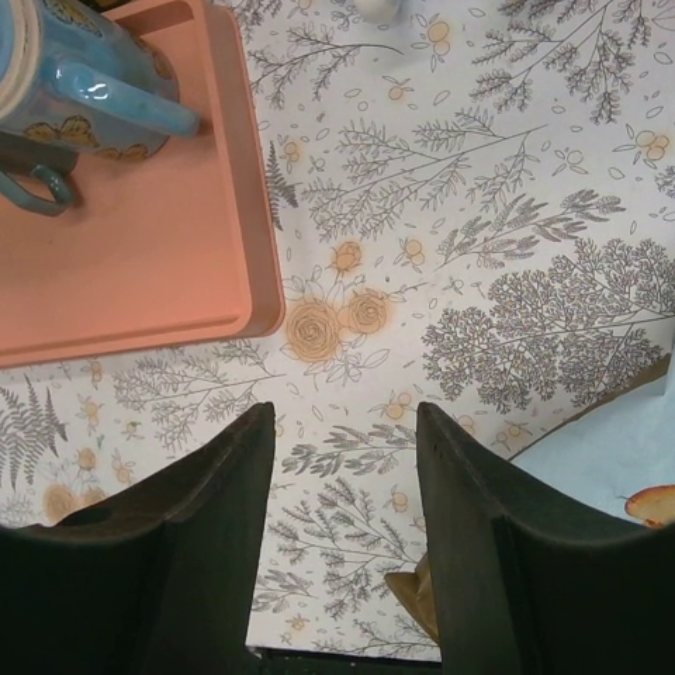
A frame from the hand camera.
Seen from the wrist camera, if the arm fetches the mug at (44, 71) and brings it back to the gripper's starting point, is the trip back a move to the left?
no

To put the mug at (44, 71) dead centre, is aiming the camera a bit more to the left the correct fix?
yes

